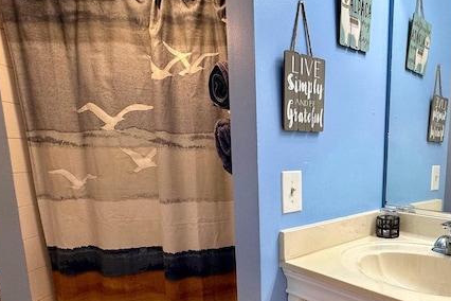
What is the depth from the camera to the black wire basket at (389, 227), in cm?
123.5
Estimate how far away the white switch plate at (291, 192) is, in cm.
98.4
